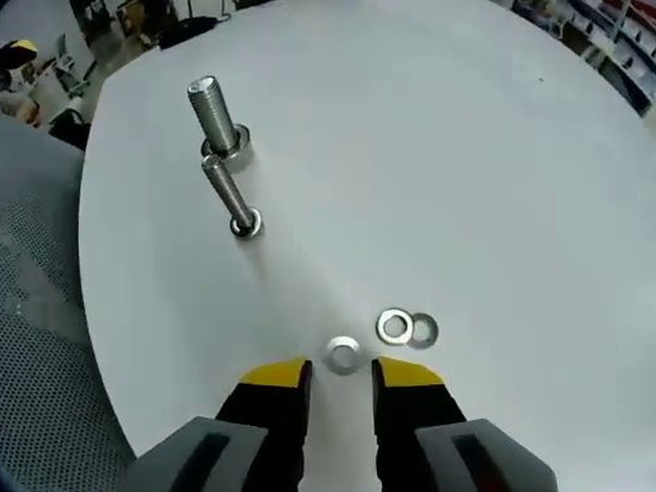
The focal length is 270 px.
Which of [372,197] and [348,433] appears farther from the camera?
[372,197]

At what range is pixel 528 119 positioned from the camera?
0.205 m

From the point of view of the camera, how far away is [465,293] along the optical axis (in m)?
0.139

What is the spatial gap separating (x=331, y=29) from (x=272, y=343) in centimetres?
38.4

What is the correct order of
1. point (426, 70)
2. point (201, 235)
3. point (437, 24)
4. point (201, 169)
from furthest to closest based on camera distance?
point (437, 24) → point (426, 70) → point (201, 169) → point (201, 235)

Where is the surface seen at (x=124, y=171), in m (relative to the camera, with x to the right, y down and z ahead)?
(-0.189, -0.068, 0.189)

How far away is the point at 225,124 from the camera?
146mm

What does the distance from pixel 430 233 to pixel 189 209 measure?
0.525 feet

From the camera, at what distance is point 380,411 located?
3.10 inches

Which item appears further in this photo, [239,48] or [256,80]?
[239,48]

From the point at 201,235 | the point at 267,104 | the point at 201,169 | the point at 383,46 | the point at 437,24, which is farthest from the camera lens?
the point at 437,24

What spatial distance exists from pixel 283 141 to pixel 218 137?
0.053m

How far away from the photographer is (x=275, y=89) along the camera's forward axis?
0.720ft

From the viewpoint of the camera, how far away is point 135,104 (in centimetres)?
23.9

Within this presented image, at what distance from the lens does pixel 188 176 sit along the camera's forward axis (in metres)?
0.180

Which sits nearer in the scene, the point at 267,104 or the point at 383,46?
the point at 267,104

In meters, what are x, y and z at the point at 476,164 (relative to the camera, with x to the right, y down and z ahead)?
(0.114, -0.063, 0.177)

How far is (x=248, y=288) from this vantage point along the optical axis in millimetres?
145

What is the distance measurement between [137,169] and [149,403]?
0.191 meters

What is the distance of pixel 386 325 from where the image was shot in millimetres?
134

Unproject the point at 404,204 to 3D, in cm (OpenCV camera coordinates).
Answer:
(4.8, -2.6, 16.3)

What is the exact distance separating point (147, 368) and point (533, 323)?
241 millimetres

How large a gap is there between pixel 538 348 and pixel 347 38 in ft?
1.241
